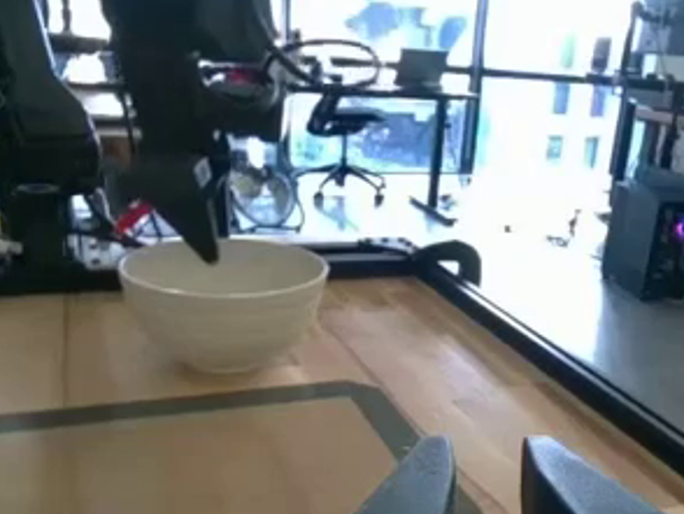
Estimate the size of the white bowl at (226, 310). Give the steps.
Actual span ≈ 12.9 cm
Edges: (129, 305), (317, 305)
Span in pixels = 317 - 129 = 188 px
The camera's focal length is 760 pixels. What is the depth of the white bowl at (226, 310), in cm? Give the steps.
Depth = focal length * actual span / span in pixels = 760 * 12.9 / 188 = 52.1 cm
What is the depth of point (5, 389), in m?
0.503
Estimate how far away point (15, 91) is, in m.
0.612
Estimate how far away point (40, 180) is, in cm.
64.3
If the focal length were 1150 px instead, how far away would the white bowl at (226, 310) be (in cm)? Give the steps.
Depth = focal length * actual span / span in pixels = 1150 * 12.9 / 188 = 78.9 cm
